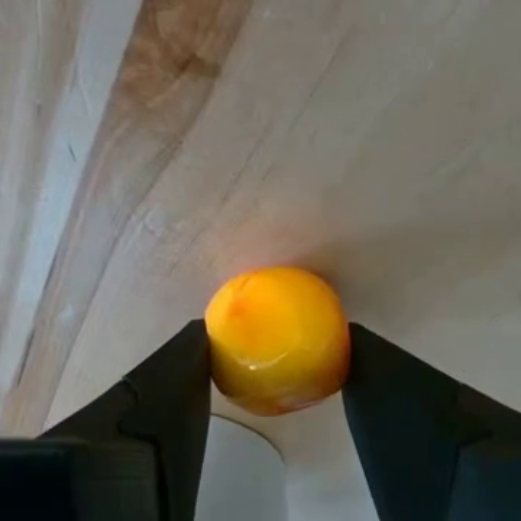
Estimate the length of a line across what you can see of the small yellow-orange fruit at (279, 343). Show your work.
Real size: about 3.0 cm
Endpoints: (269, 266), (288, 412)
Apparent size = sqrt((288 - 269)^2 + (412 - 266)^2) = 147 px
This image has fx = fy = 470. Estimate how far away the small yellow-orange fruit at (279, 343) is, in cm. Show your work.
Depth = focal length * real size / apparent size = 470 * 3.0 / 147 = 9.6 cm
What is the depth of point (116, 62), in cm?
7.7
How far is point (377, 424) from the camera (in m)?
0.081
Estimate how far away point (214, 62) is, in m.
0.076
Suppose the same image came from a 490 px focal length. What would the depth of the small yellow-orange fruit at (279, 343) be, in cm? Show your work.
Depth = focal length * real size / apparent size = 490 * 3.0 / 147 = 10.0 cm
